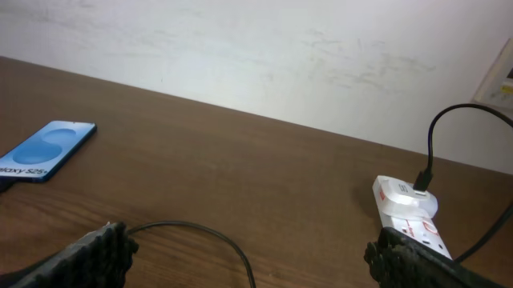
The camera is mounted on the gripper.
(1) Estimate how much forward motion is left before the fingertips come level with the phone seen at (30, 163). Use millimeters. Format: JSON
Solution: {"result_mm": 229}
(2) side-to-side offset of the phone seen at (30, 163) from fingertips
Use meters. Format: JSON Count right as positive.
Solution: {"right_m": -0.302}
